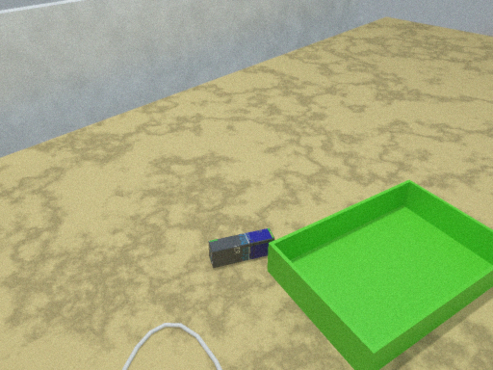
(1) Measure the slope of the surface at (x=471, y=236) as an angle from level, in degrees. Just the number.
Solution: 90
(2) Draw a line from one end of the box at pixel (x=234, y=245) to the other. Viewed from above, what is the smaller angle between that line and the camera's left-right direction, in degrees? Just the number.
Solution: 18
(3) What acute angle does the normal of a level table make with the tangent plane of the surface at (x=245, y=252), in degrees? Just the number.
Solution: 0
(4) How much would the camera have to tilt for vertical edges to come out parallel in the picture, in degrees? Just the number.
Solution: 36
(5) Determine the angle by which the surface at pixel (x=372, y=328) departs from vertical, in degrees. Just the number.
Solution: 90
